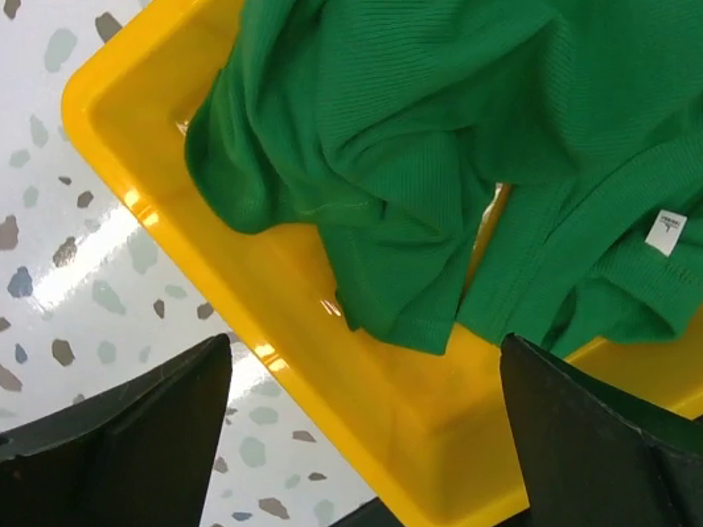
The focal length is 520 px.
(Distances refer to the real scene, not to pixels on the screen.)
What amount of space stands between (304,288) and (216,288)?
5.8 cm

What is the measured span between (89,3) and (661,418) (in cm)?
26.6

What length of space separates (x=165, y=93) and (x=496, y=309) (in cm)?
17.1

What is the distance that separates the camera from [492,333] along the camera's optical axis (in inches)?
9.77

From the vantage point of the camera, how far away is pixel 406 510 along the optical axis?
0.227 meters

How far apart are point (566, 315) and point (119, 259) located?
22.3 centimetres

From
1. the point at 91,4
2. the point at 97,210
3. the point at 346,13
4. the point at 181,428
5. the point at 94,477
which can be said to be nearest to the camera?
the point at 94,477

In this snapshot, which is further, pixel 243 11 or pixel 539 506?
pixel 243 11

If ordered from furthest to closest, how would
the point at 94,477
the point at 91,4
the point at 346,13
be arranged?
the point at 91,4 → the point at 346,13 → the point at 94,477

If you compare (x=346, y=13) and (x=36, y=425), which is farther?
(x=346, y=13)

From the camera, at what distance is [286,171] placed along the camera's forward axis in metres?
0.202

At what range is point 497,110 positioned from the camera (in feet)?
0.647

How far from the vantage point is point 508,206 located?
23.5 cm

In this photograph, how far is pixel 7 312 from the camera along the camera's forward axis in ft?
0.924

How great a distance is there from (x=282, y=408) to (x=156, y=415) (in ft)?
0.647

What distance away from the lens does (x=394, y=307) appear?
9.46 inches

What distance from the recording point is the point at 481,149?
209 millimetres

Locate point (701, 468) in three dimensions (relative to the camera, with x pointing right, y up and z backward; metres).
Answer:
(0.041, -0.024, -0.058)

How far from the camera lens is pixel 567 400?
98mm

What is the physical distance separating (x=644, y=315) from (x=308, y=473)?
0.199 metres

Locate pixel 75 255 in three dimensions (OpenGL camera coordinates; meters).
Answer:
(-0.141, 0.004, -0.270)

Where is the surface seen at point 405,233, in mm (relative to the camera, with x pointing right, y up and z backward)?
(23, 13, -221)
